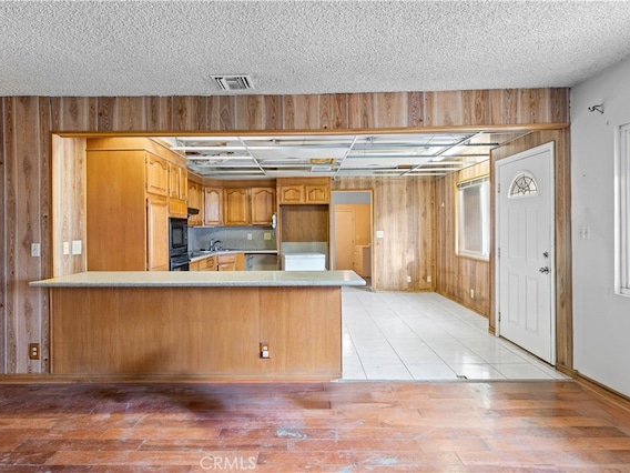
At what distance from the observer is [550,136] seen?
3.43m

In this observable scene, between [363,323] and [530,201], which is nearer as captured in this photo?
[530,201]

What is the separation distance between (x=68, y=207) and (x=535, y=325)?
177 inches

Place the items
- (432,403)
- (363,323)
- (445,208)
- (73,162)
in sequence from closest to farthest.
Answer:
(432,403)
(73,162)
(363,323)
(445,208)

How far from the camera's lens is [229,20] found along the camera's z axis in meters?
2.01

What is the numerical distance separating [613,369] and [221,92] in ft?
12.0

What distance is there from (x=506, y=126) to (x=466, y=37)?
3.77ft

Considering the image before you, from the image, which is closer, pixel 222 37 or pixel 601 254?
pixel 222 37

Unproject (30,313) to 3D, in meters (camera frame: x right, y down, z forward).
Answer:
(-2.41, 0.65, 3.10)

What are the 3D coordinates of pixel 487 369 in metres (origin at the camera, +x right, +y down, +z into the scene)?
(1.54, 1.19, 3.42)

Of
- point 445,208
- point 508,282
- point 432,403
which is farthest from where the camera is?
point 445,208

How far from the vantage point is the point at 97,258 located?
3.91 meters

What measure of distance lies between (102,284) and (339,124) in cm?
230

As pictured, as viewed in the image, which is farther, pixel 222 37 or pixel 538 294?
pixel 538 294

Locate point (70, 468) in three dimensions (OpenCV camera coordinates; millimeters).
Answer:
(-1314, 1242, 1971)

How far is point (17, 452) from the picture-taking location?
82.7 inches

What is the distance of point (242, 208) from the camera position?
7.30 m

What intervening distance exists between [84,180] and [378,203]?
5221mm

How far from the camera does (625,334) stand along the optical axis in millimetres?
2695

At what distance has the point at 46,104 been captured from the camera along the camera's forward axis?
3088 mm

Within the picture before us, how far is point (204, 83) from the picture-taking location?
2870mm

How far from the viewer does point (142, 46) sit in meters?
2.27

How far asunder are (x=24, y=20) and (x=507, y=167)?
4305 mm
